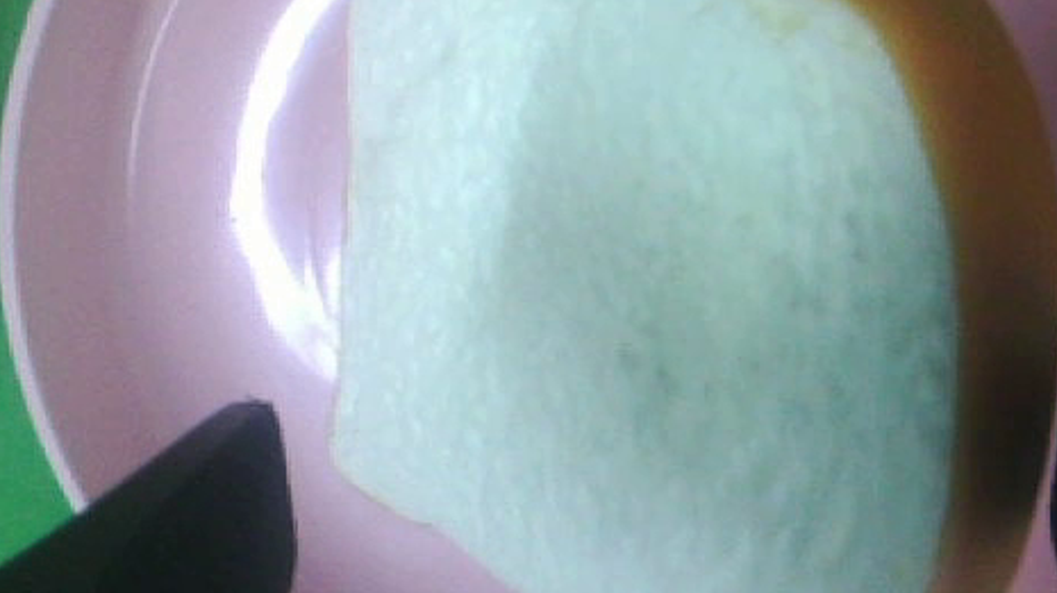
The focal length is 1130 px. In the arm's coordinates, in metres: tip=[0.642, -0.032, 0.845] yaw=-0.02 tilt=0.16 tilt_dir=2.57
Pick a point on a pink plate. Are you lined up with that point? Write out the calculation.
Pink plate: at (173, 166)
Spot straight below the gripper: (712, 183)
Error right in the picture ≈ -0.101 m
Error up in the picture ≈ 0.003 m
Picture right, in the arm's axes = (cos(yaw), sin(yaw)) = (cos(-0.02), sin(-0.02)) = (1.000, -0.020)
Picture up, in the arm's axes = (-sin(yaw), cos(yaw)) = (0.020, 1.000)
Move = error right × picture right + error up × picture up = -0.101 × (1.000, -0.020) + 0.003 × (0.020, 1.000) = (-0.101, 0.005) m
Target = tip + move = (0.642, -0.032) + (-0.101, 0.005) = (0.541, -0.027) m
Distance to move = √((-0.101)² + 0.005²) = 0.101 m
Lined up (within 0.02 m)? 0.101 ≥ 0.02, so no
